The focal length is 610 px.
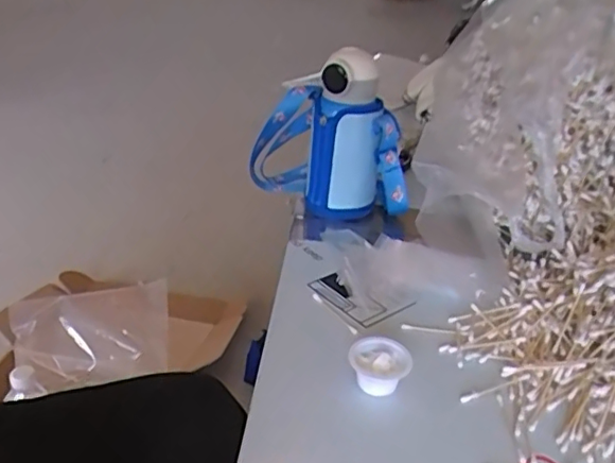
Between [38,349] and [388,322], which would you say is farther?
[38,349]

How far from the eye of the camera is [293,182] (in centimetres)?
88.0

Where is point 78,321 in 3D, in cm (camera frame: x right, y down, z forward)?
(-40.8, 16.0, 108.6)

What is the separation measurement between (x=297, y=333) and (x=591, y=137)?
40.9 cm

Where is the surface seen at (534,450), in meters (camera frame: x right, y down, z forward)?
(0.181, 0.174, 0.483)

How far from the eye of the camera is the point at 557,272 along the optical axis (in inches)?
25.49

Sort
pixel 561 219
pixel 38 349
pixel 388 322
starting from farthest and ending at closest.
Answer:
pixel 38 349 → pixel 561 219 → pixel 388 322

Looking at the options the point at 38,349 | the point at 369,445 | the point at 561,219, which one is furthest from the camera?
the point at 38,349

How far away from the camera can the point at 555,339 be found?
1.909 ft

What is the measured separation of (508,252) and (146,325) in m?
0.680

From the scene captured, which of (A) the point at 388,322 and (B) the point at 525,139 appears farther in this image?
(B) the point at 525,139

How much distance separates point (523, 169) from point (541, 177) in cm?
2.8

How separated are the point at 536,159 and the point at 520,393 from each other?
285 mm

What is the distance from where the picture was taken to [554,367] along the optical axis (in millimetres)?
548

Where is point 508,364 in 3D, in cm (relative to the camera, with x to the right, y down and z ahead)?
(18.6, 12.3, 56.5)

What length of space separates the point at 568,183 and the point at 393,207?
0.701 ft

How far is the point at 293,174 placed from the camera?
3.022 feet

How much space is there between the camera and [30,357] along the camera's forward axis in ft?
3.534

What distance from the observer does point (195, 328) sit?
50.70 inches

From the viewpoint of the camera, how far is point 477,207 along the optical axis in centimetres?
73.4

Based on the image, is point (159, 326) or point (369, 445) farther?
point (159, 326)

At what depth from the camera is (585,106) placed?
0.698m

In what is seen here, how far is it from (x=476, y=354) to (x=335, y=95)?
0.351 meters
